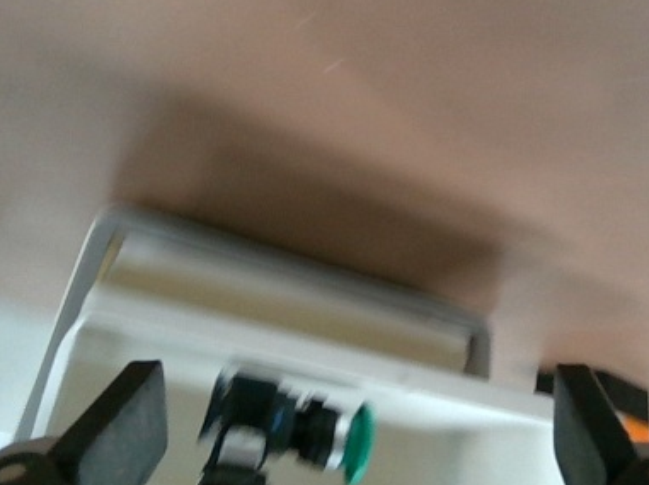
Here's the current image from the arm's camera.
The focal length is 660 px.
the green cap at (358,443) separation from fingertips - 22 cm
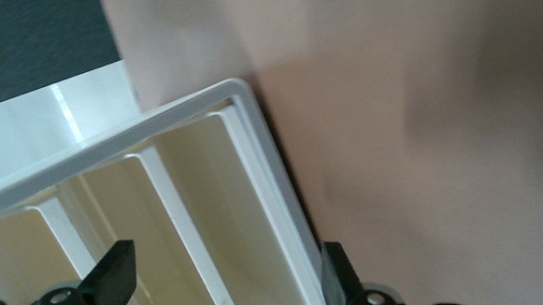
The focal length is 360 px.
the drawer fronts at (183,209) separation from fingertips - 10 cm
